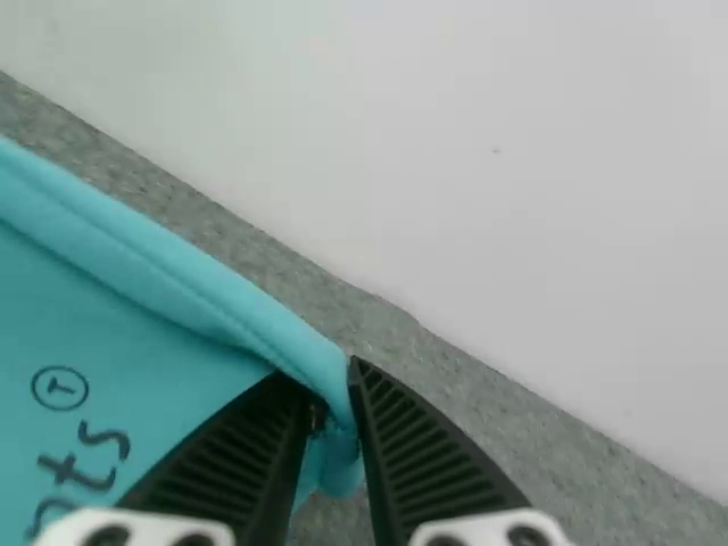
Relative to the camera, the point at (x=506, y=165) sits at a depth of 306 mm.
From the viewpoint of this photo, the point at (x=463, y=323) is 383 mm away.
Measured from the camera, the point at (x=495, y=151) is 303 mm away.
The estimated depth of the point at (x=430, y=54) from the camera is 275 mm.
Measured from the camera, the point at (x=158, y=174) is 315 mm away.
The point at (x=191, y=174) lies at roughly 336 mm from the camera.
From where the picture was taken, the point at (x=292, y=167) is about 330 mm away.
